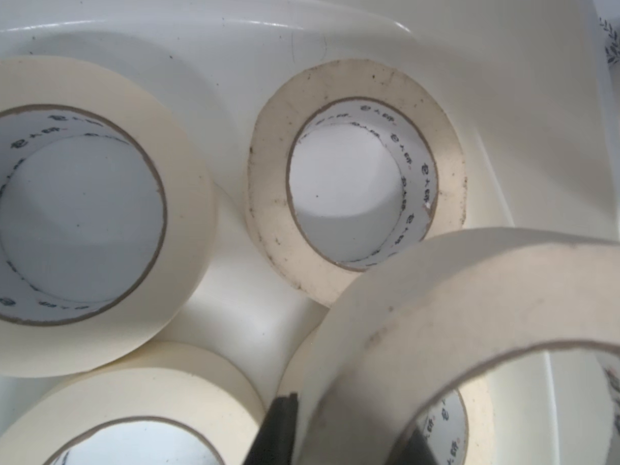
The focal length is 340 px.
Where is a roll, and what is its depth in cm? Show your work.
Position in the image: (357, 104)
Opposite edges: (248, 227), (444, 113)
Span in pixels = √((444 - 248)² + (227 - 113)²) = 227 px
Actual span ≈ 11.6 cm
Distance = focal length × actual span / span in pixels = 340 × 11.6 / 227 = 17.4 cm
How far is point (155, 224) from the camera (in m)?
0.176
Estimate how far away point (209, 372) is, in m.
0.159
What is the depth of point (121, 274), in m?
0.171
